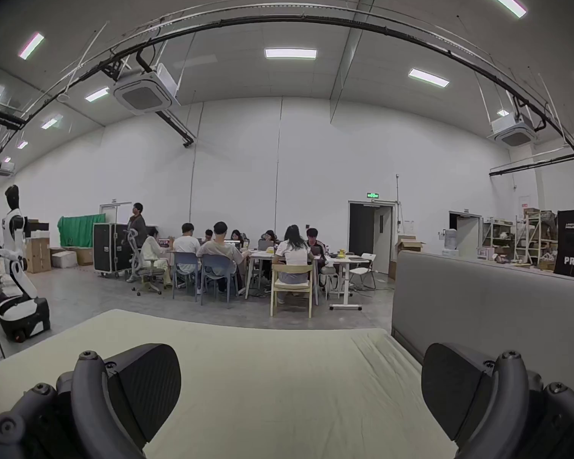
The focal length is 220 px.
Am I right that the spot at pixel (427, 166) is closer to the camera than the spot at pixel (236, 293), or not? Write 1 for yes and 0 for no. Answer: 0
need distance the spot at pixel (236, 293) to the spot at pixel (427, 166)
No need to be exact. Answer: 692 cm
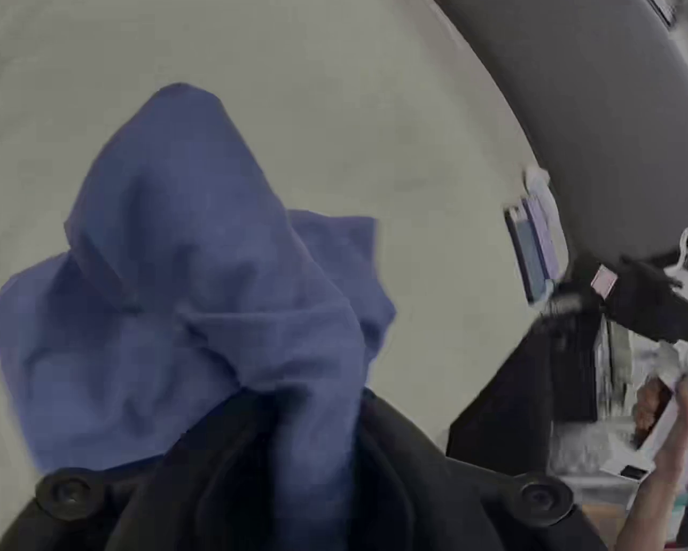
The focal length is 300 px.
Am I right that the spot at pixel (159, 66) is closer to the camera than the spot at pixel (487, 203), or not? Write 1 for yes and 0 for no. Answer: 1
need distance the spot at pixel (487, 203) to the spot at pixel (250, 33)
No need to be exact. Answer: 39 cm
